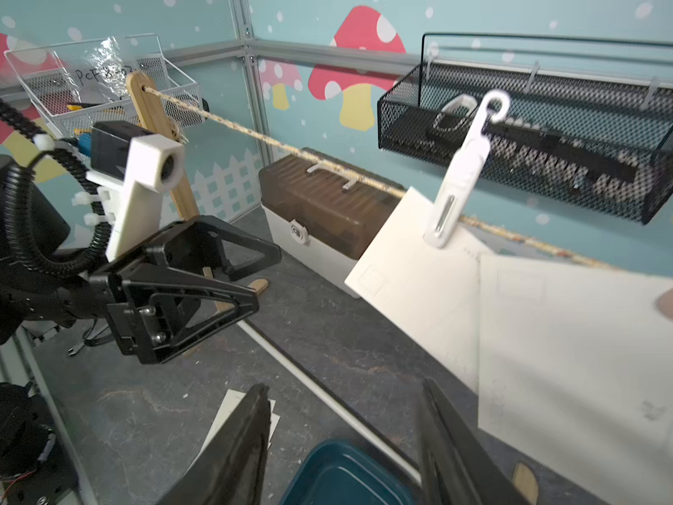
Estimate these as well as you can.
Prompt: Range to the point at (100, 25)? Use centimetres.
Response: Approximately 54.6 centimetres

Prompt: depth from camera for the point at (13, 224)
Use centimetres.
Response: Approximately 18.2 centimetres

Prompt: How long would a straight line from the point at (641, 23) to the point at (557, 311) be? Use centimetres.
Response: Approximately 46.4 centimetres

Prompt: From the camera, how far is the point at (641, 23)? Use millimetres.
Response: Approximately 356 millimetres

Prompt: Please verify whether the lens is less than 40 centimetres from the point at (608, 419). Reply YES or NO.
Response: YES

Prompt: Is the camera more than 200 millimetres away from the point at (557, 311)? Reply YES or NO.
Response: NO

